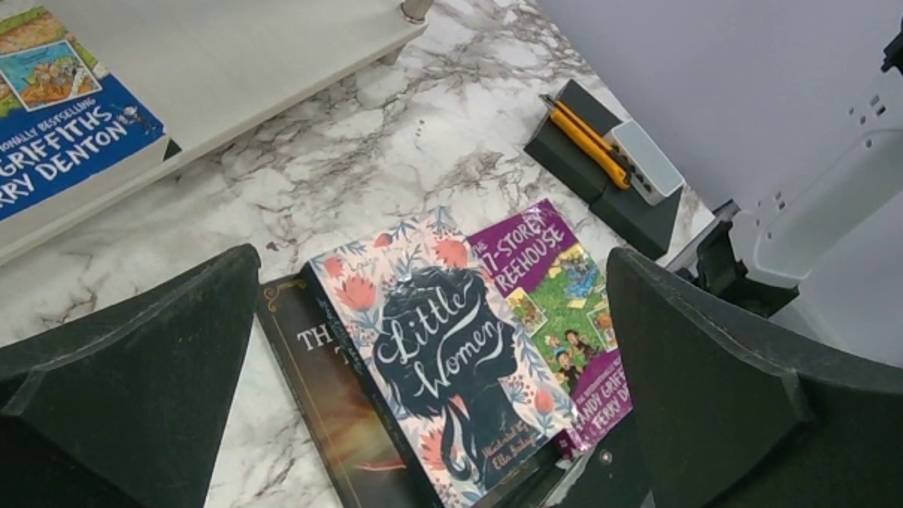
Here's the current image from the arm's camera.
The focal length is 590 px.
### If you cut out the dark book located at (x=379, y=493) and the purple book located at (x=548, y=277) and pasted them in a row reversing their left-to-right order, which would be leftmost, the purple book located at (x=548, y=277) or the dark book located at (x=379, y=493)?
The purple book

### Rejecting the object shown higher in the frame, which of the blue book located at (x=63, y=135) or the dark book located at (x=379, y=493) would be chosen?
The dark book

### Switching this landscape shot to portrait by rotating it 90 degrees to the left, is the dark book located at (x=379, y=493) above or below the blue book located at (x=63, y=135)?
Above

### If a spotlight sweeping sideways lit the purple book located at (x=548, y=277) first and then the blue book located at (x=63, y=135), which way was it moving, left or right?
Left

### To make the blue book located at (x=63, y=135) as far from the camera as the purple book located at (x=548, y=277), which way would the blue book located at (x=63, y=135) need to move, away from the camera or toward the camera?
Away from the camera

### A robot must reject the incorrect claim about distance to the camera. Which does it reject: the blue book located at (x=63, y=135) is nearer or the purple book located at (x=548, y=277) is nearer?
The purple book is nearer

